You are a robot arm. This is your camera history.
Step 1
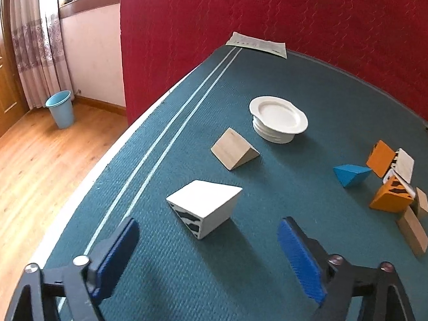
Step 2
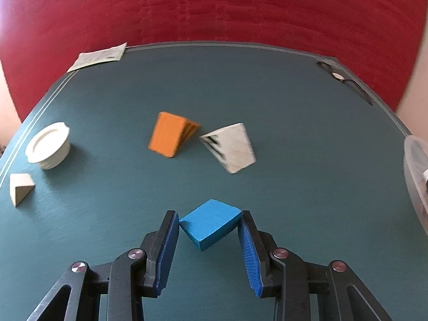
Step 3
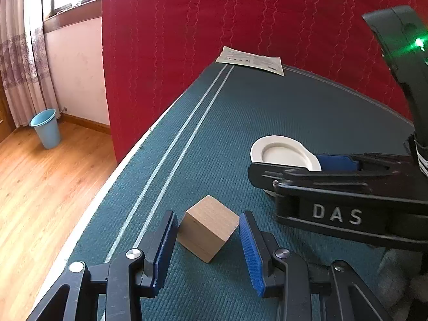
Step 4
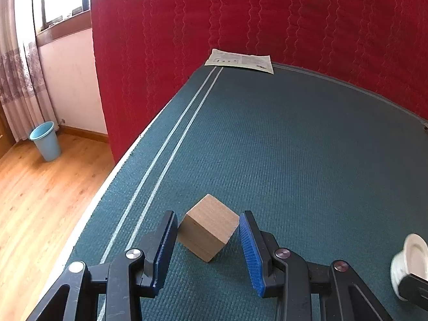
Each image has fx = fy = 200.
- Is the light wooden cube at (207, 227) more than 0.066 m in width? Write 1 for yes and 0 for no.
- 0
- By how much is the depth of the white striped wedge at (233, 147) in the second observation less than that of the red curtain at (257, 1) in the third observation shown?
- 0.176 m
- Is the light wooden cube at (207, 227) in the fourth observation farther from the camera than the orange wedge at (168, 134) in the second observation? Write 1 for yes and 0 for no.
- 0
